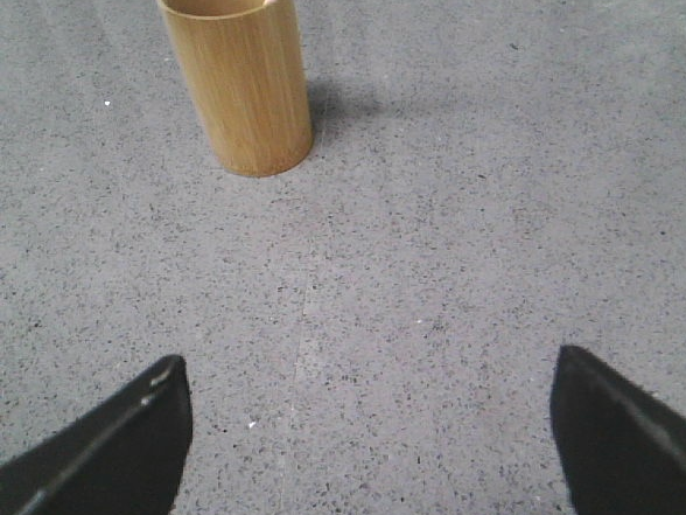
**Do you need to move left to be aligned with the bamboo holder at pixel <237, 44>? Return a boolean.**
True

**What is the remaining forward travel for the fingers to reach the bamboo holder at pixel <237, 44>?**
Estimated 26.8 centimeters.

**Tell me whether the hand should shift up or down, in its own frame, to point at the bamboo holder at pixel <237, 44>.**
You'd move up.

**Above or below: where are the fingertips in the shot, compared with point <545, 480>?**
The fingertips appear above point <545, 480> in the shot.

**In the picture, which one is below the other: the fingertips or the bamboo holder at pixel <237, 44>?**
The fingertips appear below the bamboo holder at pixel <237, 44> in the picture.

